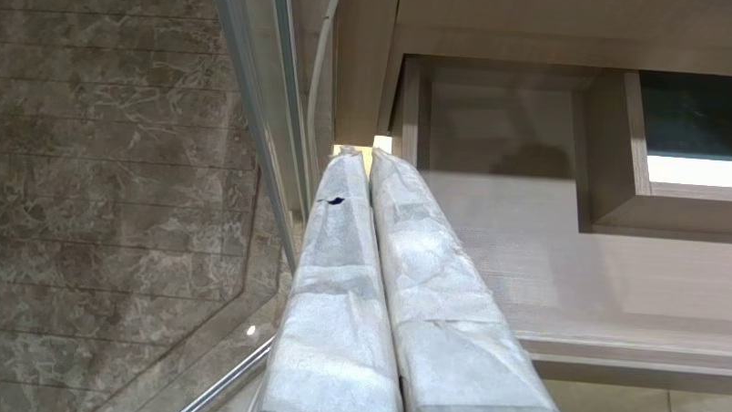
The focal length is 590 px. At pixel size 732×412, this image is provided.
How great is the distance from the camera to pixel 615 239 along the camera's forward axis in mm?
723

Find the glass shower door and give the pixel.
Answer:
(241, 46)

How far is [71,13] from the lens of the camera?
1.007m

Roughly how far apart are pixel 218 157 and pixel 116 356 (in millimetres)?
341

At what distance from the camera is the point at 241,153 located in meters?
0.954

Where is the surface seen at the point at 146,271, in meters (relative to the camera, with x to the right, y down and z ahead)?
(-0.334, 0.098, 0.871)

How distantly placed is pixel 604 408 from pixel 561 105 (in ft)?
1.301

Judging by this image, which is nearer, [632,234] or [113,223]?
[632,234]

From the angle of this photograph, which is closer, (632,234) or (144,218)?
(632,234)

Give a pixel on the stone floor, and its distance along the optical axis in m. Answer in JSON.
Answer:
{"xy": [33, 183], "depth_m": 0.898}

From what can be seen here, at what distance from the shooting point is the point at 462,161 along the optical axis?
735mm

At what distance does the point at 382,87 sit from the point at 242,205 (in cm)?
37.0

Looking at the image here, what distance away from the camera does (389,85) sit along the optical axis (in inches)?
25.80

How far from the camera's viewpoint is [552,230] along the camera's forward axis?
718mm

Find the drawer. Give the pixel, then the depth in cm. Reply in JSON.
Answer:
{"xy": [643, 273], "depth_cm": 71.5}

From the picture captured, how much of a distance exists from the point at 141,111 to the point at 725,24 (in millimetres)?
805

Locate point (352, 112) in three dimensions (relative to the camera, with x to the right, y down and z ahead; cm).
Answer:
(-1.9, -11.2, 71.0)

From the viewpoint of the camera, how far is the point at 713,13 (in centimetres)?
52.8

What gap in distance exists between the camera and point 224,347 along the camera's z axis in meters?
0.847

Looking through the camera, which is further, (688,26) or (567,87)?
(567,87)
